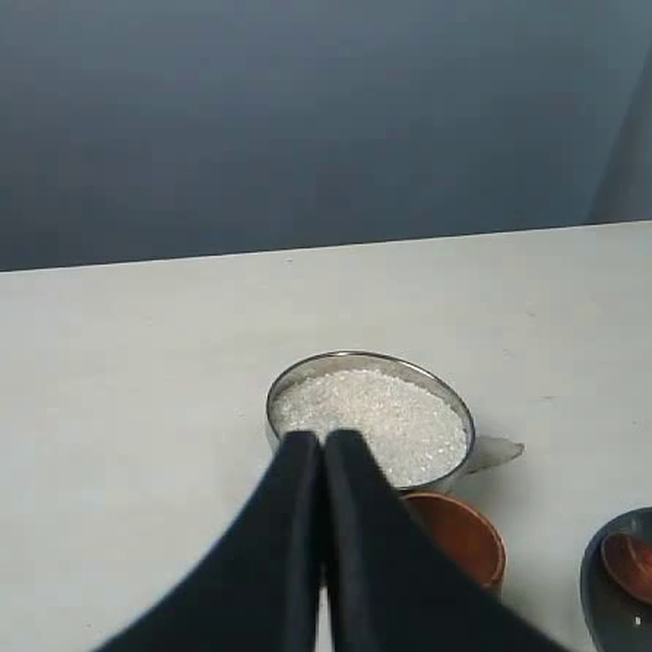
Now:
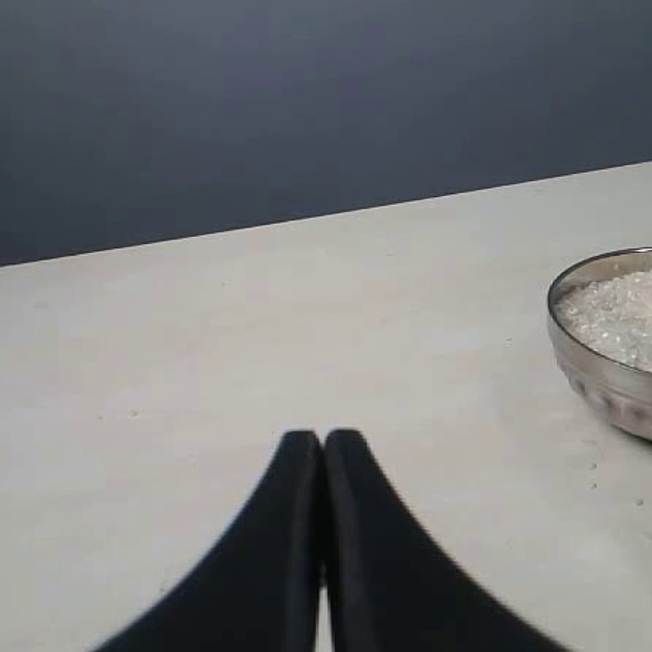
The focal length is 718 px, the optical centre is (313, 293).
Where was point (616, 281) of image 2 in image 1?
[326, 377]
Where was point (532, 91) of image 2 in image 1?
[294, 160]
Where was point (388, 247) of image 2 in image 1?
[146, 310]
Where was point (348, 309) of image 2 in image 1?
[99, 376]
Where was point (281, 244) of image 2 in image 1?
[39, 296]
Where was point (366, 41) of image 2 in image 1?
[144, 94]
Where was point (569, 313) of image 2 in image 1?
[284, 409]
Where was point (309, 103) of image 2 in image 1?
[82, 142]
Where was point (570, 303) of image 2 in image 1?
[287, 398]
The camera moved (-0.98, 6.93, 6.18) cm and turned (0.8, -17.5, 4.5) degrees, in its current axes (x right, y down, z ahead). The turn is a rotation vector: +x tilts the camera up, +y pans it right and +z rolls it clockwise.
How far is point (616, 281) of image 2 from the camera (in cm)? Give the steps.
In image 1: (326, 377)
Lens distortion: small
Corrected for the turn = (326, 377) rotated by (-0.8, 17.5, -4.5) degrees = (561, 382)
Disparity in y = 382 - 281 = 101 px
Pixels from centre = 382 - 293 = 89 px
Depth = (focal length * move down - pixels from centre * move ahead) / disparity = (718 * 6.93 - 89 * 6.18) / 101 = (4975.74 - 550.02) / 101 = 4425.72 / 101 = 43.8 cm
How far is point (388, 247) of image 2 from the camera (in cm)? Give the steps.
In image 1: (146, 310)
Lens distortion: small
Corrected for the turn = (146, 310) rotated by (-0.8, 17.5, -4.5) degrees = (370, 324)
Disparity in y = 324 - 247 = 77 px
Pixels from centre = 324 - 293 = 31 px
Depth = (focal length * move down - pixels from centre * move ahead) / disparity = (718 * 6.93 - 31 * 6.18) / 77 = (4975.74 - 191.58) / 77 = 4784.16 / 77 = 62.1 cm
